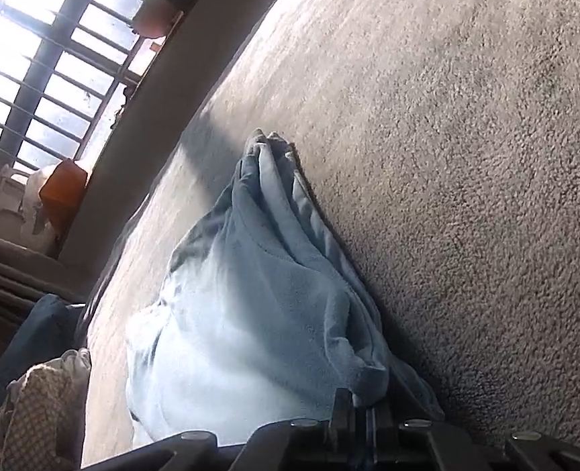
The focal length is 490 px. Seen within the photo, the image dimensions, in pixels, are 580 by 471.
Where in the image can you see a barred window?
[50,7]

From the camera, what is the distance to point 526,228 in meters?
0.15

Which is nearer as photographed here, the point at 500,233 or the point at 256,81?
the point at 500,233

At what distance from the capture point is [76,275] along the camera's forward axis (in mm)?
1830

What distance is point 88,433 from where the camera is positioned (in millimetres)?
611

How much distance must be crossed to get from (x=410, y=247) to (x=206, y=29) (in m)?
1.49

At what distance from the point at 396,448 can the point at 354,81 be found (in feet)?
0.89

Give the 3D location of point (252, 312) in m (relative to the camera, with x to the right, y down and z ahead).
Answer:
(-0.017, 0.035, 0.226)

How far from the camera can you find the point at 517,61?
0.18 m

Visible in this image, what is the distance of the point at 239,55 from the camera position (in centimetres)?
82.5

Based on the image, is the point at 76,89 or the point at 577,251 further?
the point at 76,89

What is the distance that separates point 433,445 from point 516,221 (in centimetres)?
9.4

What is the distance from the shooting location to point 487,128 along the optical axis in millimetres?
185

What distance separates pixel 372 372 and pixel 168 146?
1.62m

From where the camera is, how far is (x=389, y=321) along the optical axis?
18.7 centimetres

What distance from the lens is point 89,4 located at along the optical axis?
6.569 feet

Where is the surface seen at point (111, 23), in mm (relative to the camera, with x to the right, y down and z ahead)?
(-842, -979, 2069)

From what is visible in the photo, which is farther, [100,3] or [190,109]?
[100,3]
